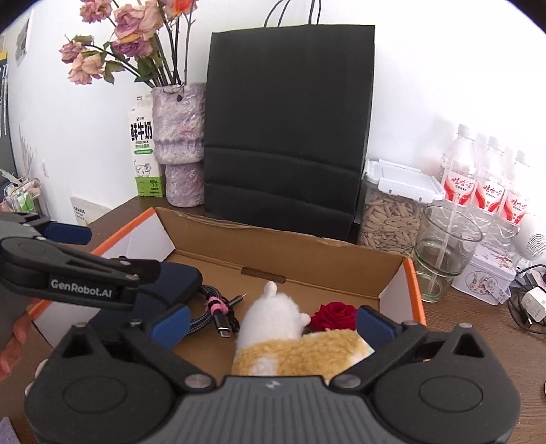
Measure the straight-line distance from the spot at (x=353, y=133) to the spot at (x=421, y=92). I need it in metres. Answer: It comes to 0.176 metres.
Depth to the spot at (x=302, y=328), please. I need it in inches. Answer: Approximately 8.3 inches.
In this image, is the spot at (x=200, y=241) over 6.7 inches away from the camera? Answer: yes
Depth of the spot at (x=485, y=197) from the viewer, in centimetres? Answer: Depth: 29.2 centimetres.
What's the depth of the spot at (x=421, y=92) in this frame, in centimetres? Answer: Close to 30.2 centimetres.
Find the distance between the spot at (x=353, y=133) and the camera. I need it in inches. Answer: The spot at (x=353, y=133) sits about 11.2 inches away.
